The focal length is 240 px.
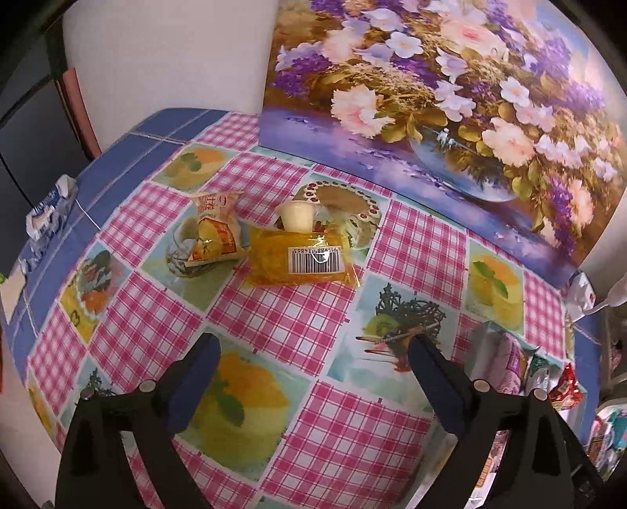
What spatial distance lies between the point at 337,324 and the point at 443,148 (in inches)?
9.89

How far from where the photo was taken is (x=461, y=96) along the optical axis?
189 millimetres

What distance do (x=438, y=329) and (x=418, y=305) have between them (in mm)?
34

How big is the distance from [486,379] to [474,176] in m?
0.24

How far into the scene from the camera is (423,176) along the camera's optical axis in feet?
0.92

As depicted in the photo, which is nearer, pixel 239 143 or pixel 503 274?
pixel 503 274

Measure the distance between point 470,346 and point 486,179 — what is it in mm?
211

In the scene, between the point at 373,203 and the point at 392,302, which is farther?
the point at 373,203

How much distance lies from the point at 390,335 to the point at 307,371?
0.09 metres

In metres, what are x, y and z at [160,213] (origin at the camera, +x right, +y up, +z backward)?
(-0.210, 0.077, -0.279)

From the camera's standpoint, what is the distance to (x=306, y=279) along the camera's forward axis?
8.73 inches

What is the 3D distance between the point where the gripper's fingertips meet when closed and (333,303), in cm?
10.3

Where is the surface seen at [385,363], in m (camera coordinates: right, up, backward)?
(0.067, -0.088, -0.204)

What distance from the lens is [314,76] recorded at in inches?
9.78

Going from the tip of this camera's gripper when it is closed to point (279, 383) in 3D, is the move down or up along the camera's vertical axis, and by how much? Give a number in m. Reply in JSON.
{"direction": "down", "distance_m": 0.065}

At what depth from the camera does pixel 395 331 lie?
0.22 meters

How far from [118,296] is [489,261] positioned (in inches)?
18.97

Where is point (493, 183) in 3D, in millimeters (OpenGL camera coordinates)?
(238, 112, -235)

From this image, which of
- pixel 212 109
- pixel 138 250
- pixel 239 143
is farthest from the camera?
pixel 212 109

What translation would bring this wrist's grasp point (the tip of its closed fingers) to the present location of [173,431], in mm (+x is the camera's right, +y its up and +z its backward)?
(-46, -20, 73)

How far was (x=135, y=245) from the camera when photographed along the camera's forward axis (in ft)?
0.83

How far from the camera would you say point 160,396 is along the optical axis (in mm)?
61

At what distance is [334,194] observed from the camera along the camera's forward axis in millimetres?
304

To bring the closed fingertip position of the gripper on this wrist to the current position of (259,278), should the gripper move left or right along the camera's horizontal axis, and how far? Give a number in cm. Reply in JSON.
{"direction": "left", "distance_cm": 5.0}

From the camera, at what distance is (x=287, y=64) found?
24.7cm

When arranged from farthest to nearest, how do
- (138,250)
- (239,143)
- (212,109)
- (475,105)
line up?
(212,109)
(239,143)
(138,250)
(475,105)

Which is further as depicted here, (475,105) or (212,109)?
(212,109)
